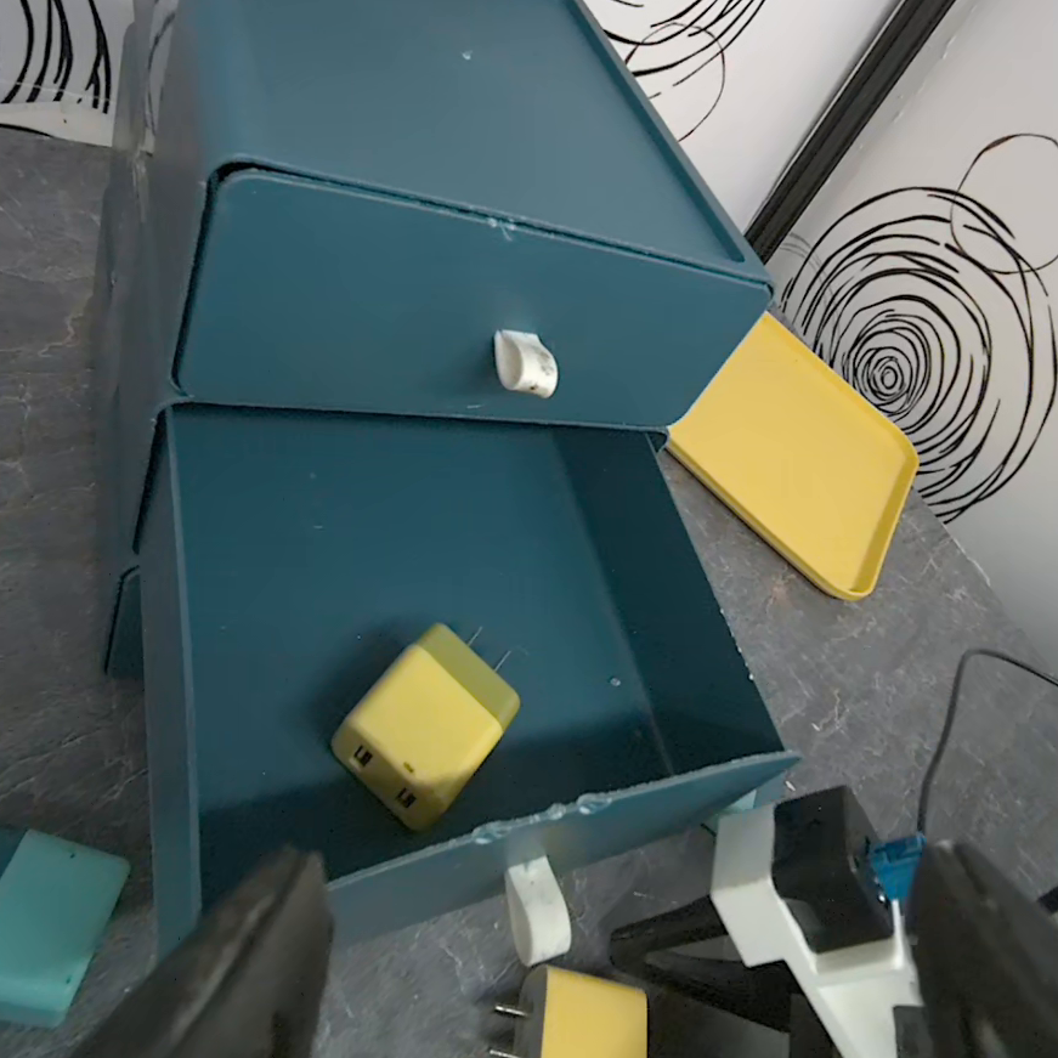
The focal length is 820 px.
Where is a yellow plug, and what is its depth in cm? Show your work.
Pixel: (419, 736)
Endpoints: (377, 683), (477, 770)
Size in the image = sqrt((477 - 377)^2 + (770 - 683)^2) = 133 px
Real size: about 4.0 cm
Distance = focal length * real size / size in the image = 820 * 4.0 / 133 = 24.7 cm
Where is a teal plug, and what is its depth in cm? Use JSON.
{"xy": [6, 939], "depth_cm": 23.2}
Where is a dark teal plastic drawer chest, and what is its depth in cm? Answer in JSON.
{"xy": [402, 175], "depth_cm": 21.7}
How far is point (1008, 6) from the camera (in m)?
0.746
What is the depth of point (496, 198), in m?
0.235
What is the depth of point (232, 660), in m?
0.262
